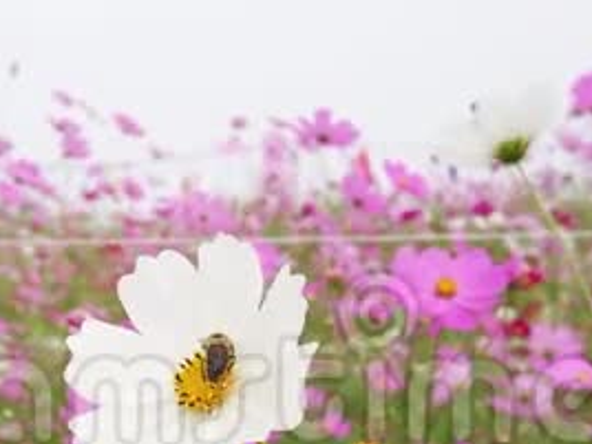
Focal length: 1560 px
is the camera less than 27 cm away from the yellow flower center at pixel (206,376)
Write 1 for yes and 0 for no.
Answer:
0
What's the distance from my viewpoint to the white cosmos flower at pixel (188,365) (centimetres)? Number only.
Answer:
46.3
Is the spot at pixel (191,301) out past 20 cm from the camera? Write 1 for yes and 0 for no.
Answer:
1
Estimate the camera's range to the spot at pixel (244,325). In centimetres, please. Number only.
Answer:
45.4
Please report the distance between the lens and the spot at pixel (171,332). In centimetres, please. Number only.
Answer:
46.2
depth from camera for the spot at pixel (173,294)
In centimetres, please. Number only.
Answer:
45.8
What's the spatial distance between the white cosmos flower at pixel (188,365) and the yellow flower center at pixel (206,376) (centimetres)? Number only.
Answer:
1.1
